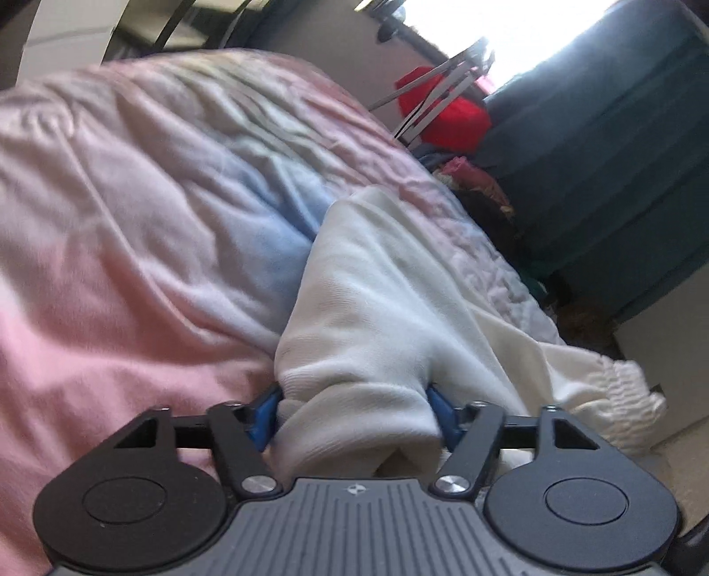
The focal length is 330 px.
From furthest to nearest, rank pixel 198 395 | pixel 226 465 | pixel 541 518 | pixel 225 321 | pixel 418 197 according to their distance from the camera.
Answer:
1. pixel 418 197
2. pixel 225 321
3. pixel 198 395
4. pixel 226 465
5. pixel 541 518

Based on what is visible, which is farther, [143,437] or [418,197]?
[418,197]

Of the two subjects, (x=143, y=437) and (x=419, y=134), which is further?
(x=419, y=134)

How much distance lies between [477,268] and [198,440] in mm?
542

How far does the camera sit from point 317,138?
0.402 meters

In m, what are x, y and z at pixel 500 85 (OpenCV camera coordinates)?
(0.719, -1.127, 1.292)

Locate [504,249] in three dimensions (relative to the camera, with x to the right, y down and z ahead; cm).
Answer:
(52.5, -21.3, 110.8)

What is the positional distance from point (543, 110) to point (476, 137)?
45.4cm

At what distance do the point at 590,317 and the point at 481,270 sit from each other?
4.353ft

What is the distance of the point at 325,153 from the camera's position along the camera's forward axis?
393 millimetres

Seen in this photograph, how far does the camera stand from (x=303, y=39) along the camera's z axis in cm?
133.3

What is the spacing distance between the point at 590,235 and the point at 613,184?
0.316 m

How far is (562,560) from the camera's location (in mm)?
35

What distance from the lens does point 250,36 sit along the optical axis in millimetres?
1305

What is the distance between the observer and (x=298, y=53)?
1380 mm

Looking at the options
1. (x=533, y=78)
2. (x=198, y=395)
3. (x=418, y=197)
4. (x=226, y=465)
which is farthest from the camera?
(x=533, y=78)

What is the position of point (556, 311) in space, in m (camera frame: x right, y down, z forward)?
(1.071, 0.012, 1.571)

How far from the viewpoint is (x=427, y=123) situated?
113.9cm

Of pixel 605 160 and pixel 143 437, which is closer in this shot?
pixel 143 437

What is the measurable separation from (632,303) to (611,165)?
885 millimetres

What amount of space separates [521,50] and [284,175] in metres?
1.713

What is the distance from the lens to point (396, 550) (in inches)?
1.77

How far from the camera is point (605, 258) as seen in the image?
146.8cm
